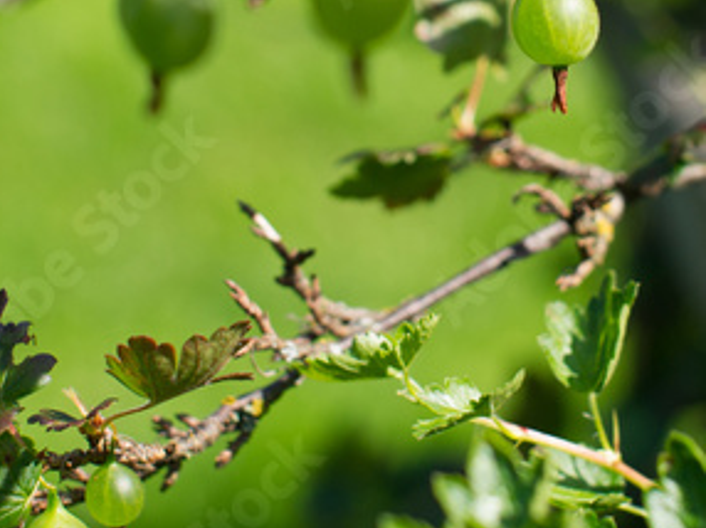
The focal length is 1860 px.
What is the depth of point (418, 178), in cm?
39.2
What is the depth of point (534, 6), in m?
0.315
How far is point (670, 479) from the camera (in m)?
0.269
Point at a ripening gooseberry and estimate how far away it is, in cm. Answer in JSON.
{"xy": [556, 23], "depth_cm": 31.2}
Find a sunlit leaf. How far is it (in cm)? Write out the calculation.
Position in the image: (171, 363)
Endpoints: (114, 376), (243, 344)
Apparent size = sqrt((243 - 114)**2 + (376 - 344)**2) = 133 px
Physical size ~ 2.2 cm
Distance = focal length * physical size / apparent size = 1860 * 2.2 / 133 = 30.8 cm
